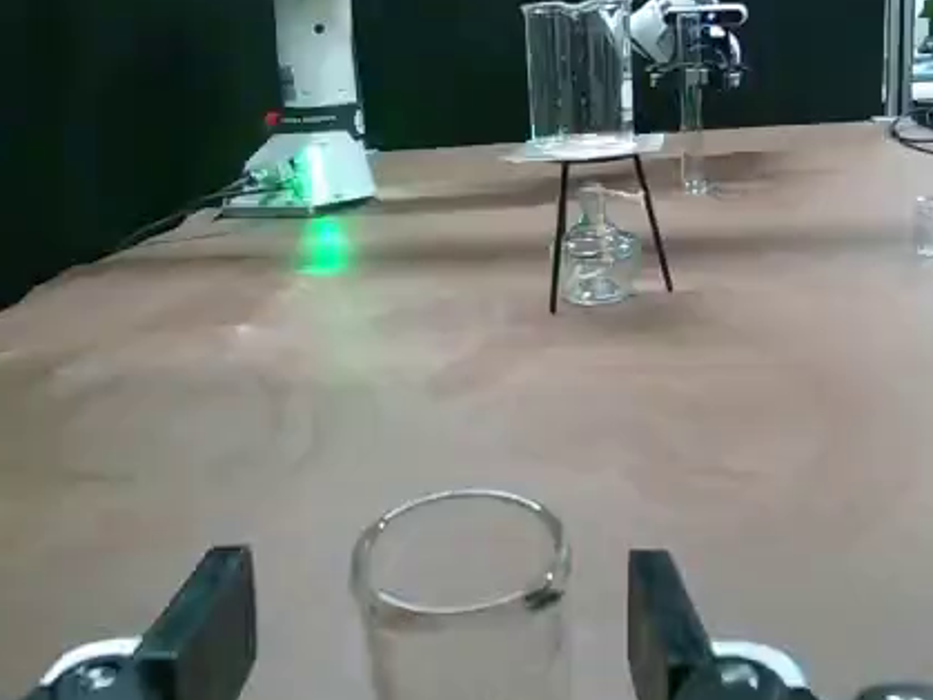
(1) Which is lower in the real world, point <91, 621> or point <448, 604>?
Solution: point <91, 621>
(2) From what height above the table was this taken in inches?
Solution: 8.8
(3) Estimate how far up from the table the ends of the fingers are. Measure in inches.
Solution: 5.2
